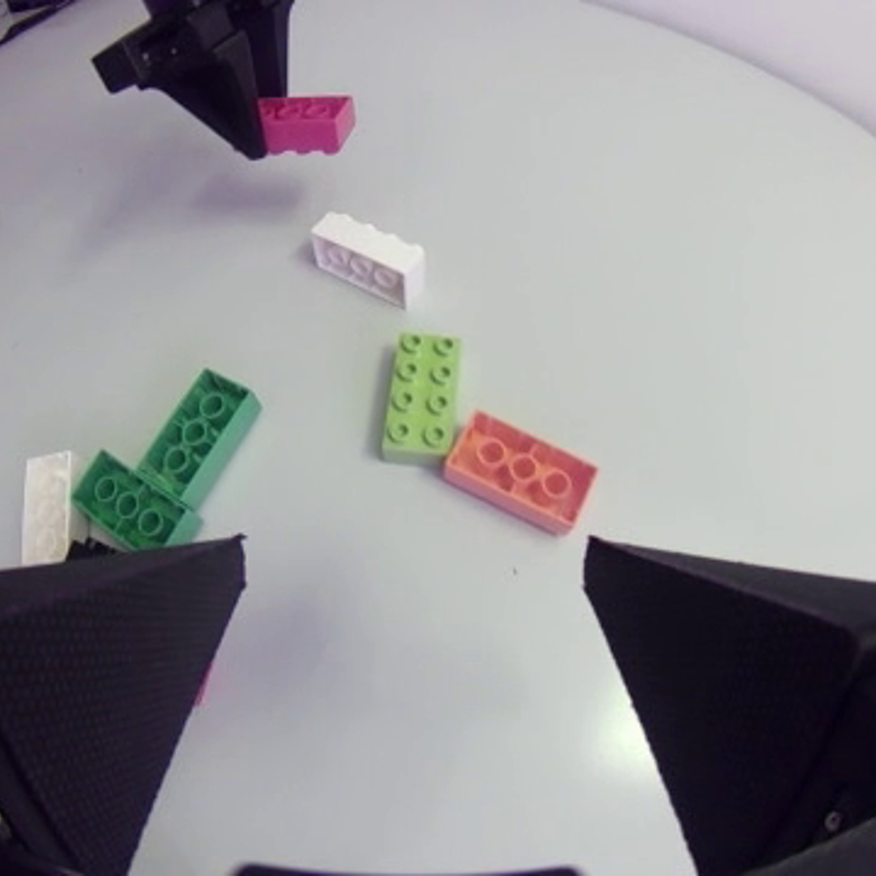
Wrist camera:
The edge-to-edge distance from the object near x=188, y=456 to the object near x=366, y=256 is 9 cm.
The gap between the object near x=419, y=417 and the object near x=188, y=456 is 6 cm.
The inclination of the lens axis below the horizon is 67 deg.
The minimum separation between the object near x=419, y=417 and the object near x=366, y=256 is 3 cm.
